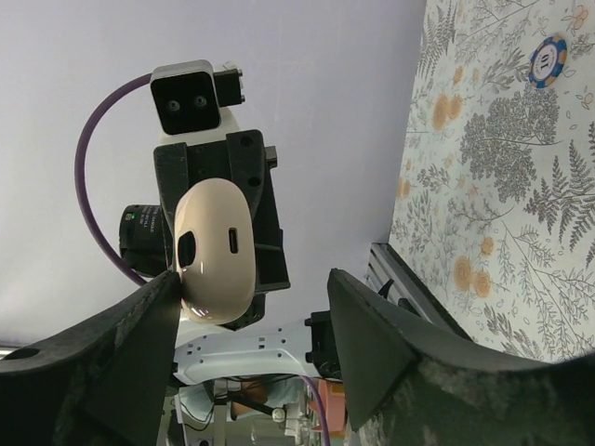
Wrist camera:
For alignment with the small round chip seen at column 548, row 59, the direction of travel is right.
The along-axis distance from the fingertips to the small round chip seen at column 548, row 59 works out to 23.4 centimetres.
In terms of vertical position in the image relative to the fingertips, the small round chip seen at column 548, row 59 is further up.
